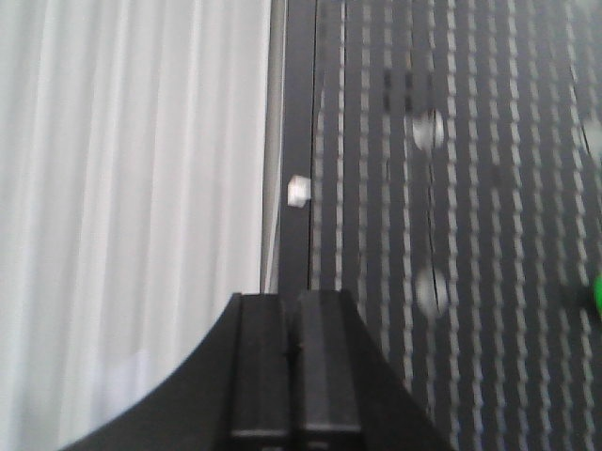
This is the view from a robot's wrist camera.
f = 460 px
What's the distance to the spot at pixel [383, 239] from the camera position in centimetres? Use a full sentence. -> The image puts the spot at pixel [383, 239] at a depth of 31.8 cm.
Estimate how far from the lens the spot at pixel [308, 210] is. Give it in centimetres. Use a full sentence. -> The distance from the camera to the spot at pixel [308, 210] is 31.9 cm.
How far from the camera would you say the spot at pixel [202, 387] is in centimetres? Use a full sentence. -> The spot at pixel [202, 387] appears at a camera distance of 7.5 cm.
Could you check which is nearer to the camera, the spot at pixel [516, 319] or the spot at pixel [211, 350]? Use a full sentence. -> In the comparison between the spot at pixel [516, 319] and the spot at pixel [211, 350], the closer to the camera is the spot at pixel [211, 350].
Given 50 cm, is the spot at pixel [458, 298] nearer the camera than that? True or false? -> true
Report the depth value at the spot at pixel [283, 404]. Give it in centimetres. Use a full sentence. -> By my estimate, the spot at pixel [283, 404] is 7.6 cm from the camera.
